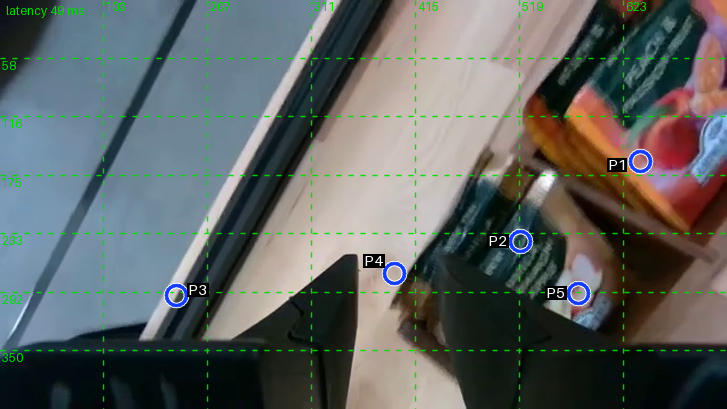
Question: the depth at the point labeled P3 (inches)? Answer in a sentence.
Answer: Along the camera's viewing axis, the point labeled P3 is 8.9 inches out.

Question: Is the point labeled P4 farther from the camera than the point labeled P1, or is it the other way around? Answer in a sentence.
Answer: Of the point labeled P4 and the point labeled P1, the one farther from the camera is the point labeled P4.

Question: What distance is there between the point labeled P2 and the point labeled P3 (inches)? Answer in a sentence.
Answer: The estimated distance from the point labeled P3 to the point labeled P2 is 8.0 inches.

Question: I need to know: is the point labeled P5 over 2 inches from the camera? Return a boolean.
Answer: True

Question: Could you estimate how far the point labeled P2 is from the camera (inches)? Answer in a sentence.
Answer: The range from the camera to the point labeled P2 is 4.9 inches.

